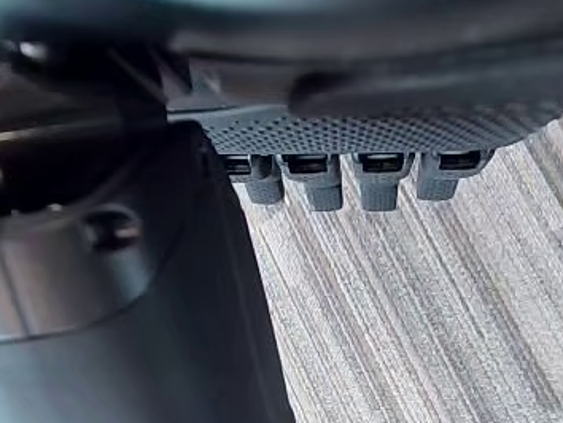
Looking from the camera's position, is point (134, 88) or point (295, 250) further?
point (295, 250)

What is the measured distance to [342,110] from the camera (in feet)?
0.21

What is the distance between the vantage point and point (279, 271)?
71.0cm

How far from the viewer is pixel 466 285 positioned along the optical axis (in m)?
0.58

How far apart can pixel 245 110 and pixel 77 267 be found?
32mm

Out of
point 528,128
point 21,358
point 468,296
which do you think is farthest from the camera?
point 468,296

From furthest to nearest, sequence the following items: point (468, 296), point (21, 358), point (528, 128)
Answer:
1. point (468, 296)
2. point (528, 128)
3. point (21, 358)

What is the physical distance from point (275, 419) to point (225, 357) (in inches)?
0.85

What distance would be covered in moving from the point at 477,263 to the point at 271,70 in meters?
0.58

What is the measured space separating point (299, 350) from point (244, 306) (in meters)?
0.64

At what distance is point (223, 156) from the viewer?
3.41 inches

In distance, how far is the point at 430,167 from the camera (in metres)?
0.12

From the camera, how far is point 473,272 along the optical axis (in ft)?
1.91

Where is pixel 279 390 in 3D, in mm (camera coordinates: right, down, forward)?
(0, 32, 84)

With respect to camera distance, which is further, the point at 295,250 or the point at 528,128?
the point at 295,250

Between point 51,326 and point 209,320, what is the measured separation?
0.02 meters

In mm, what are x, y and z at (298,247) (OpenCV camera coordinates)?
(26, 52, 699)

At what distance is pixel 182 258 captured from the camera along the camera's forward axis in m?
0.06

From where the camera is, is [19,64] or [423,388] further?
[423,388]

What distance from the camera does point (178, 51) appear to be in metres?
0.06

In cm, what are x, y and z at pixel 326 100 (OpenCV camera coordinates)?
(0.6, -1.4, 6.3)

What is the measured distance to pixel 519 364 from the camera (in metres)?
0.55

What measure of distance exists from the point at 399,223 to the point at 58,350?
1.982 ft
